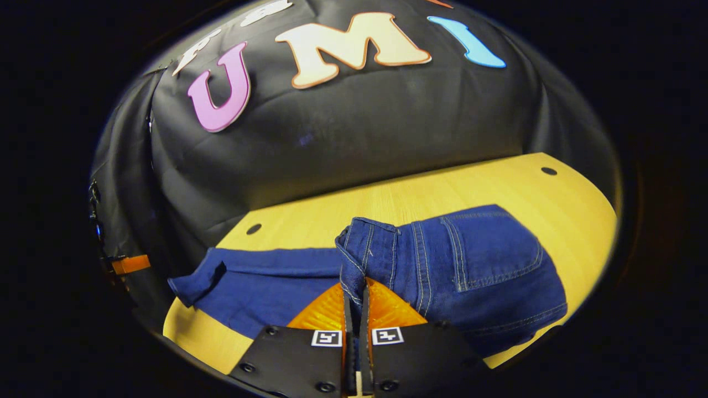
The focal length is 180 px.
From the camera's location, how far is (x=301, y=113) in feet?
1.152

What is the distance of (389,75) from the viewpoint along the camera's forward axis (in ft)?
0.966

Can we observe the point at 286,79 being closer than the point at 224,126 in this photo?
Yes

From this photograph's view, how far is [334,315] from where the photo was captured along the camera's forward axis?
0.084 m

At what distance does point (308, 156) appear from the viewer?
1.378 ft

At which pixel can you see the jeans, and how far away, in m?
[475,265], 0.137 m

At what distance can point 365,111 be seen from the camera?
0.348 m

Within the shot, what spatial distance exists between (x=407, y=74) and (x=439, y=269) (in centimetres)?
43.6

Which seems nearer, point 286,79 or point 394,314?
point 394,314

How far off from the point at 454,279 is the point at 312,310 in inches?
5.11

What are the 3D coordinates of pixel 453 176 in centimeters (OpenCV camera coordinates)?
(24.6, -7.6, 39.0)

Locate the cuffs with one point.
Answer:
[193,282]

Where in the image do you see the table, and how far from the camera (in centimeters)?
[420, 193], 36.9 centimeters

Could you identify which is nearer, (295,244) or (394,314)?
(394,314)

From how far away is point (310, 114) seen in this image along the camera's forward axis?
0.352 meters

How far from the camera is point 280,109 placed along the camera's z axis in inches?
13.50

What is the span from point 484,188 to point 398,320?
14.30 inches

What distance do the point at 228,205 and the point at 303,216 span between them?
372mm

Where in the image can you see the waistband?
(354, 251)

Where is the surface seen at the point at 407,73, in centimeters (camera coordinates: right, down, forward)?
(12.2, -34.0, 28.8)

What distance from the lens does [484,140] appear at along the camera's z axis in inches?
14.11
